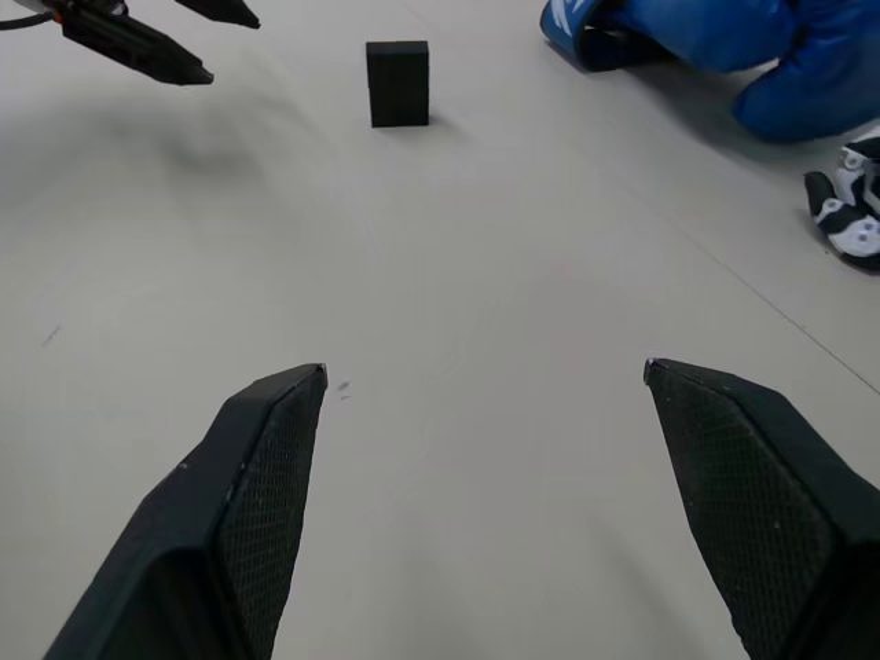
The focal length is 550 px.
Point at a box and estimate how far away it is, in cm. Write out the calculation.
Location: (400, 83)
Edge pixels: (367, 84), (428, 84)
Size in pixels = 428 − 367 = 61 px
True size ≈ 4.0 cm
Distance from the camera = focal length × true size ÷ size in pixels = 550 × 4.0 ÷ 61 = 36.1 cm
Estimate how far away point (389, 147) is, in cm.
36.5
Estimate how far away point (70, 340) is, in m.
0.257
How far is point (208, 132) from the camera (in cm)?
37.0
